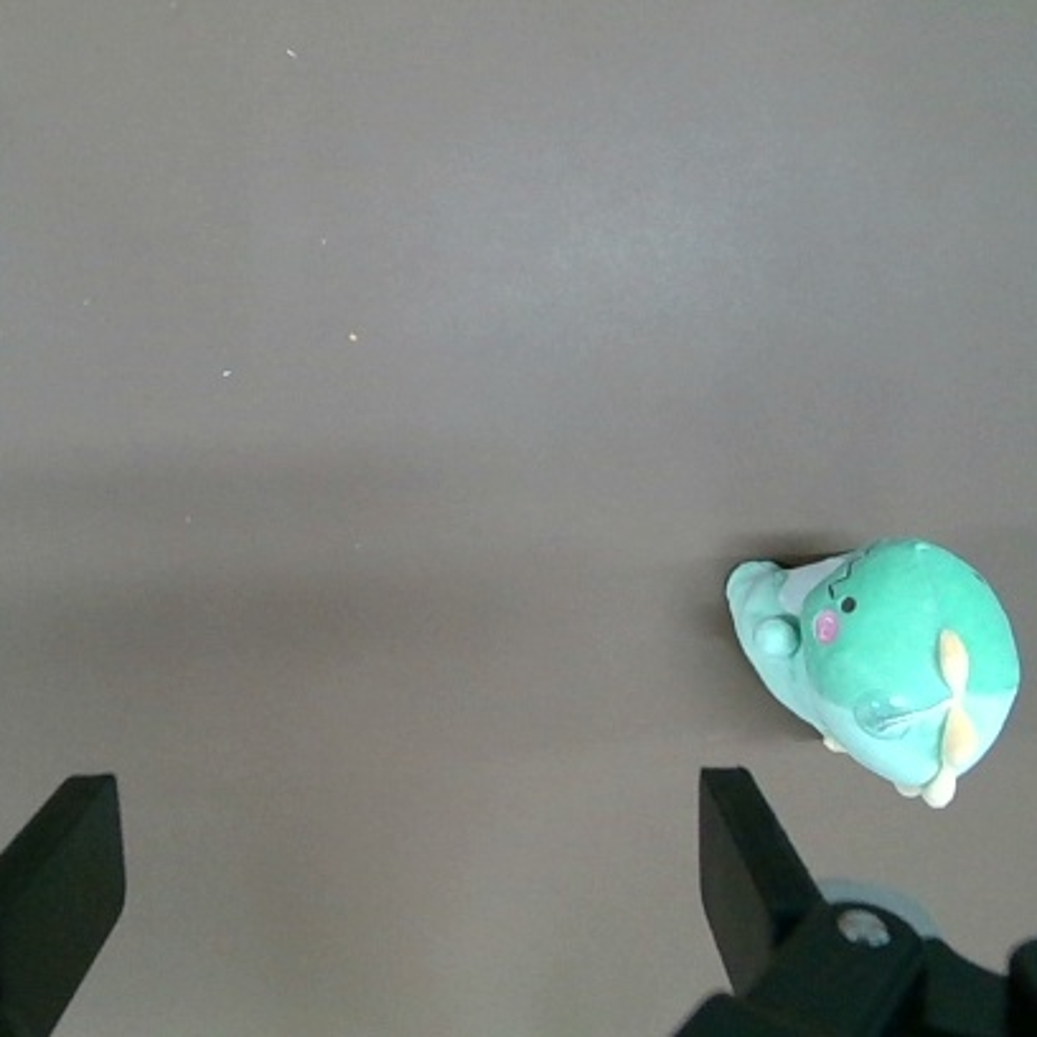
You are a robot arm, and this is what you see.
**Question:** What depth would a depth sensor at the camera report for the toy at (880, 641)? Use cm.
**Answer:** 47.7

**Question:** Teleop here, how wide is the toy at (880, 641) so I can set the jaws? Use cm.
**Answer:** 11.5

